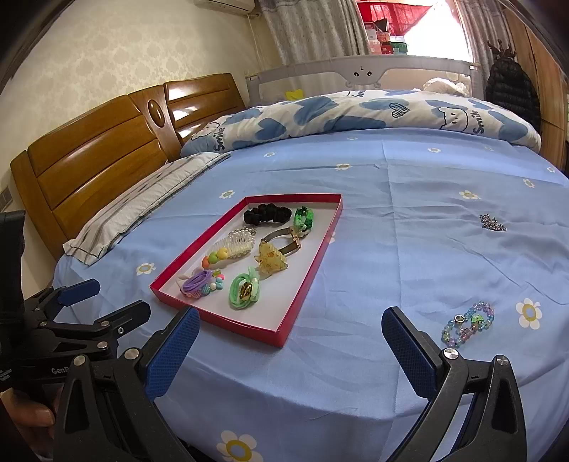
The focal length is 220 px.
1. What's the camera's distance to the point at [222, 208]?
Around 505 millimeters.
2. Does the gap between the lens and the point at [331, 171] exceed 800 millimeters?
No
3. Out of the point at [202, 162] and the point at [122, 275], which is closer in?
The point at [122, 275] is closest.
